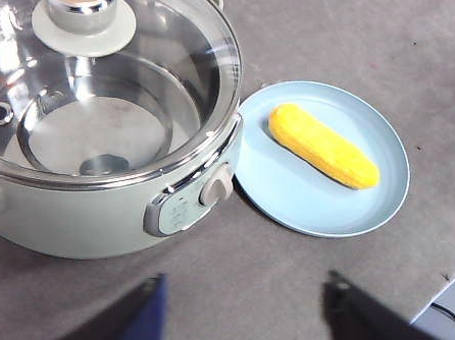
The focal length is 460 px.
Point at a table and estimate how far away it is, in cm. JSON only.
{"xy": [420, 41], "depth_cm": 64.8}
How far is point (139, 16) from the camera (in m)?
0.42
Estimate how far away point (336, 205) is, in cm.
48.2
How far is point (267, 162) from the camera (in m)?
0.49
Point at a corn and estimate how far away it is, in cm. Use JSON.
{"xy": [322, 146], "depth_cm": 48.9}
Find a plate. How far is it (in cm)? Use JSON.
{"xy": [290, 188], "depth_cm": 48.3}
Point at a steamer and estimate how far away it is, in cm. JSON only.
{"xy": [85, 210], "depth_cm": 32.0}
